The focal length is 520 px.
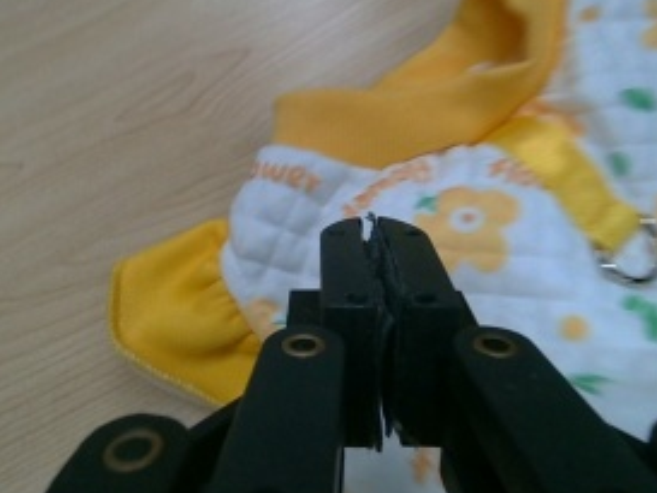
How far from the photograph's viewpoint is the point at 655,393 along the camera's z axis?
0.358 feet

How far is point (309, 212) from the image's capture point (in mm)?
151

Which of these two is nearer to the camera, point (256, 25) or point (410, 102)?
point (410, 102)

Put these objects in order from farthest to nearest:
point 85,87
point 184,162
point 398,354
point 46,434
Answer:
point 85,87 > point 184,162 > point 46,434 > point 398,354

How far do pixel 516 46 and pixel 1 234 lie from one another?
0.611ft

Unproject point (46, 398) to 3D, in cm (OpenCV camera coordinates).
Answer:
(-8.0, 4.3, 14.7)

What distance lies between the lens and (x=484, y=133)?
167 millimetres

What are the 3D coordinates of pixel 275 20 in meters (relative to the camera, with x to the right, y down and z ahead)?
(-0.023, -0.099, 0.226)

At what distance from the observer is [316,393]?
63 mm

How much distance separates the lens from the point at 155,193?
18.2 centimetres

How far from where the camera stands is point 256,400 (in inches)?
2.44

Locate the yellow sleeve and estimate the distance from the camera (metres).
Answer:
[172, 306], 0.141 metres

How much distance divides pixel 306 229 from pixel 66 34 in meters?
0.163

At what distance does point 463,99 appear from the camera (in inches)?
6.53

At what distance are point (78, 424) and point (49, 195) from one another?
0.274 feet

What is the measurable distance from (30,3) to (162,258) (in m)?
0.177

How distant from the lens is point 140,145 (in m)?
0.193
